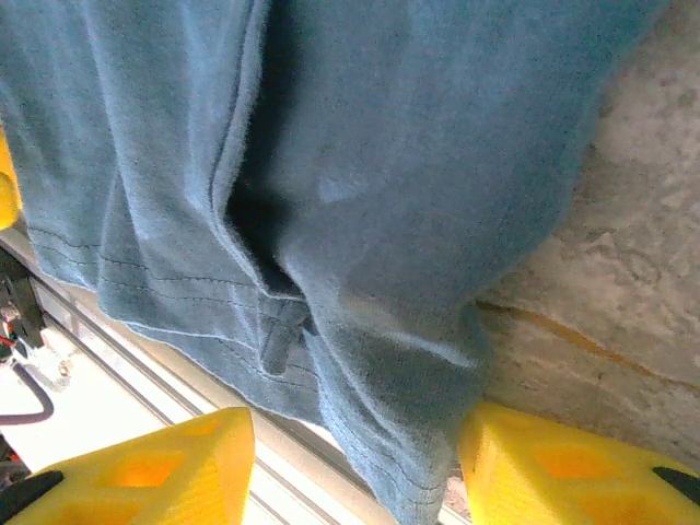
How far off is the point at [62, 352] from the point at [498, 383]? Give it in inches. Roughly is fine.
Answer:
12
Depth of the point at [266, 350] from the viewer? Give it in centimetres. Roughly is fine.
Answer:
11
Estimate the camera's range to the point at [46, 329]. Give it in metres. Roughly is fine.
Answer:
0.29
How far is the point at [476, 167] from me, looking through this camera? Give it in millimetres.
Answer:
64
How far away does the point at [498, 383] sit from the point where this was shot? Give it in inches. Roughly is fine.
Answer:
3
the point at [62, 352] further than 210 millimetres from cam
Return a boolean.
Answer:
true
